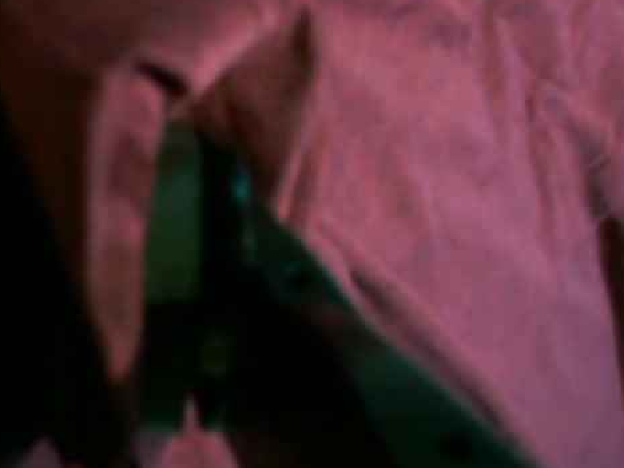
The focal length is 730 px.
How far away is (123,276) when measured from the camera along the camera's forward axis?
9.0 cm

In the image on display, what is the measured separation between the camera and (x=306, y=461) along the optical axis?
0.08 meters

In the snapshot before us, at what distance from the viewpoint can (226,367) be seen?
0.319 ft

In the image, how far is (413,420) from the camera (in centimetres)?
7.2

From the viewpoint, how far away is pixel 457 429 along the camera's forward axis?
0.07 meters

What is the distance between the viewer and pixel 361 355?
3.12 inches
